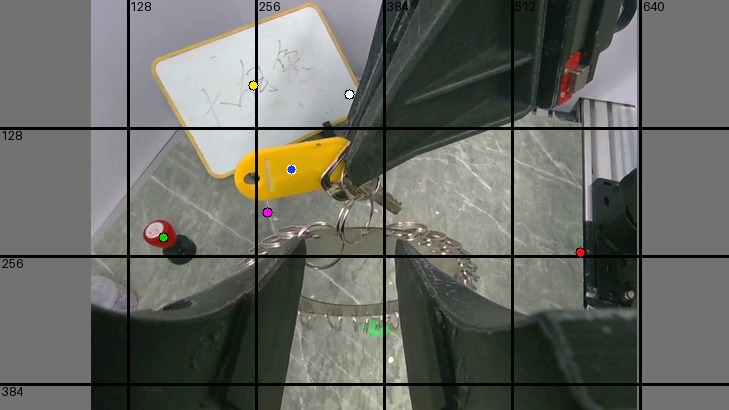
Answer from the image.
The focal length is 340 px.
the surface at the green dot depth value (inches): 17.3
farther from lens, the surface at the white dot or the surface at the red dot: surface at the white dot
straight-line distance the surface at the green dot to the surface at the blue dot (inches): 15.6
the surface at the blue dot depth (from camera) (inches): 5.0
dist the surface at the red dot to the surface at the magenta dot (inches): 18.4
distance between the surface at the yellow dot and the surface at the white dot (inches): 6.5
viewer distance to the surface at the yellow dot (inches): 22.0
